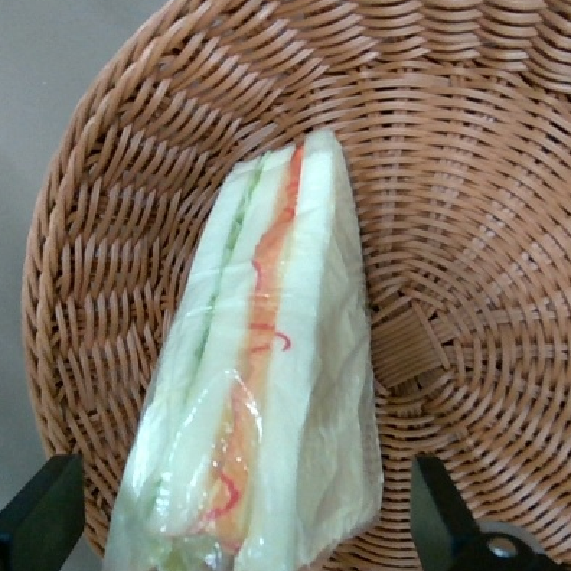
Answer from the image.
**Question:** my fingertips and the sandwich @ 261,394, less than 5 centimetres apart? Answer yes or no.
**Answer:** yes

